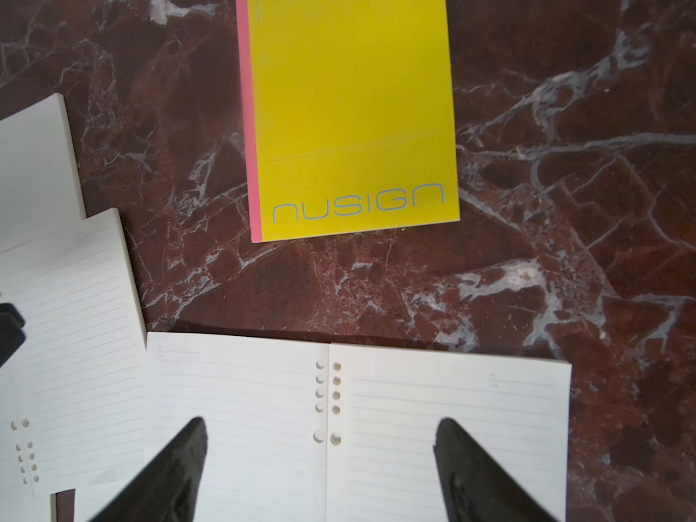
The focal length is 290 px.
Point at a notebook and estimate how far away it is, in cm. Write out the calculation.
Pixel: (345, 68)
Edges: (243, 121), (453, 108)
Span in the image = √((453 − 243)² + (121 − 108)²) = 210 px
Physical span ≈ 15.2 cm
Depth = focal length × physical span / span in the image = 290 × 15.2 / 210 = 21.0 cm
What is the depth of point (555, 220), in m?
0.185
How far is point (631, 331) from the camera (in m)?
0.177
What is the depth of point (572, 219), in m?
0.183
